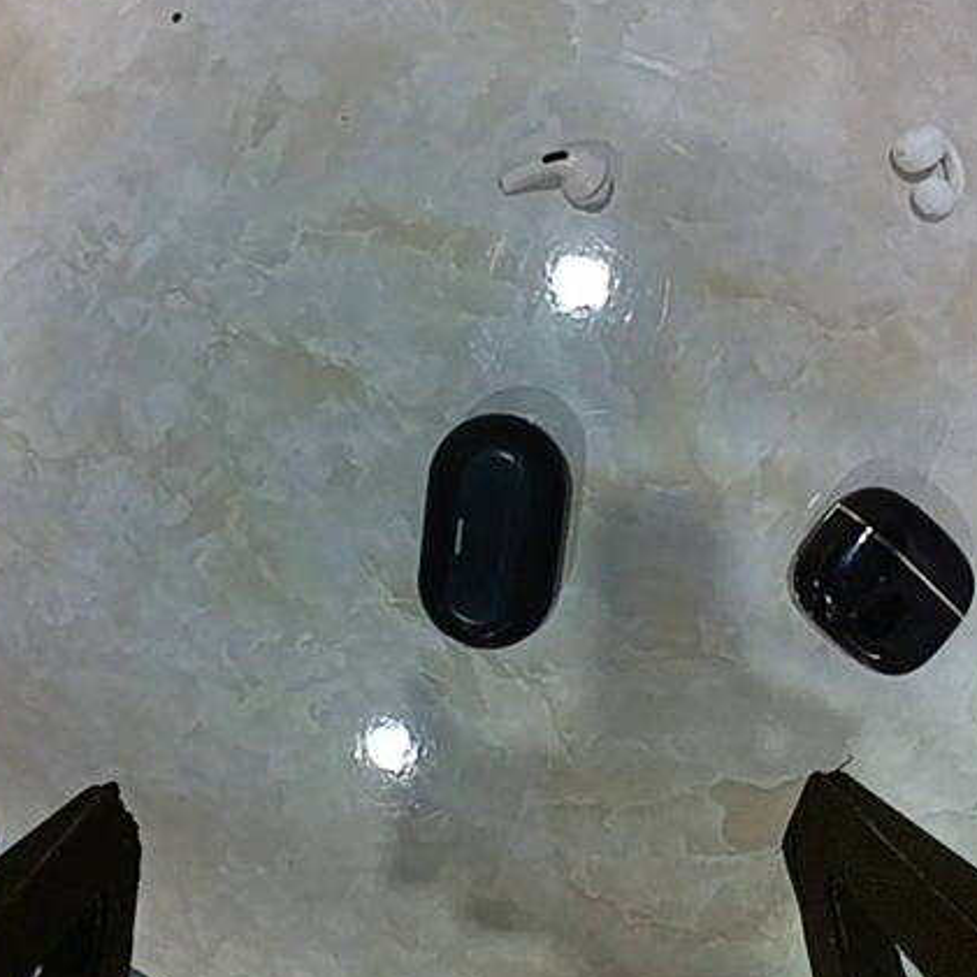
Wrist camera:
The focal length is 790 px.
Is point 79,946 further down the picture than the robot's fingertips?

Yes

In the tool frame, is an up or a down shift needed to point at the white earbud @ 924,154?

Up

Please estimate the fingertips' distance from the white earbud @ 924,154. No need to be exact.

About 22 cm

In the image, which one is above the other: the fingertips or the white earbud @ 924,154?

The white earbud @ 924,154

